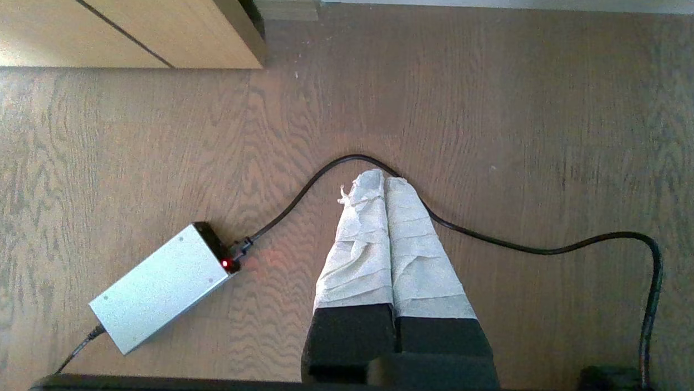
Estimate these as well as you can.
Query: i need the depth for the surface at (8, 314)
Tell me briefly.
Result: Close to 0.623 m.
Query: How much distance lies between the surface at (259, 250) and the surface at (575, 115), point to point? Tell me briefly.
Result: 0.560 m
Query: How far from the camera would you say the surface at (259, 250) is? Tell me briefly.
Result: 0.598 m from the camera.
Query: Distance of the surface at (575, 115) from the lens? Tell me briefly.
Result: Approximately 0.580 m.
